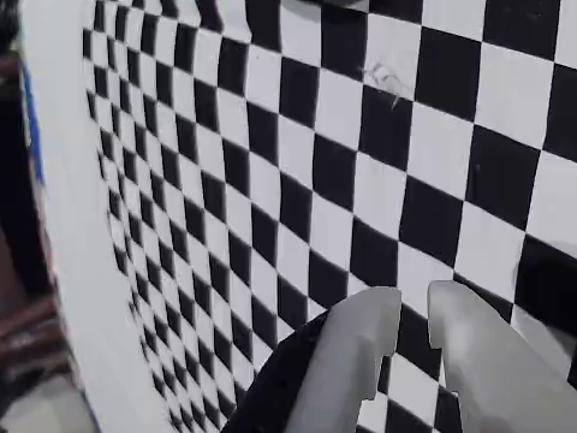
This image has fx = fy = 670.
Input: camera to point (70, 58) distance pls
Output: 0.409 m
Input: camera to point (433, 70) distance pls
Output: 0.155 m
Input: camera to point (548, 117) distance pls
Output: 0.130 m
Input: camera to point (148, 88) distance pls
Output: 0.304 m
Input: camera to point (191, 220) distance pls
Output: 0.301 m
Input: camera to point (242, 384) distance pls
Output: 0.301 m
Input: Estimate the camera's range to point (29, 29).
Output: 0.506 m
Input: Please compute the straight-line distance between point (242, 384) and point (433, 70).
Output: 0.194 m
